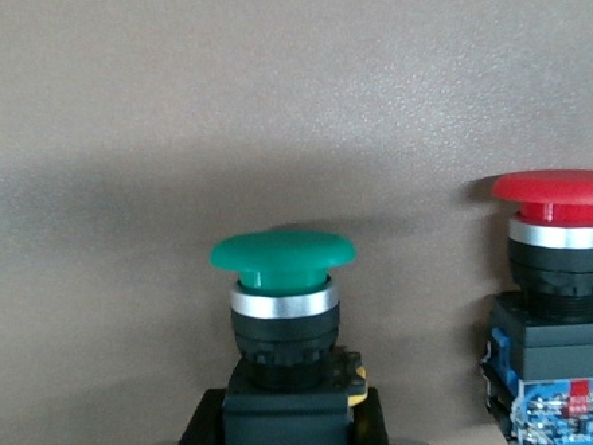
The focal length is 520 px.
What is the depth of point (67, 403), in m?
0.164
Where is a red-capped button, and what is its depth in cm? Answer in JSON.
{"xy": [570, 191], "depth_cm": 12.8}
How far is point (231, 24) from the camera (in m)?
0.150
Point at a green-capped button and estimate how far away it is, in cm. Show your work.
Position in the image: (284, 258)
Edges: (211, 262), (347, 262)
Apparent size = 347 − 211 = 136 px
Physical size ≈ 3.5 cm
Depth = focal length × physical size / apparent size = 520 × 3.5 / 136 = 13.4 cm
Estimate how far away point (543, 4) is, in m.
0.150
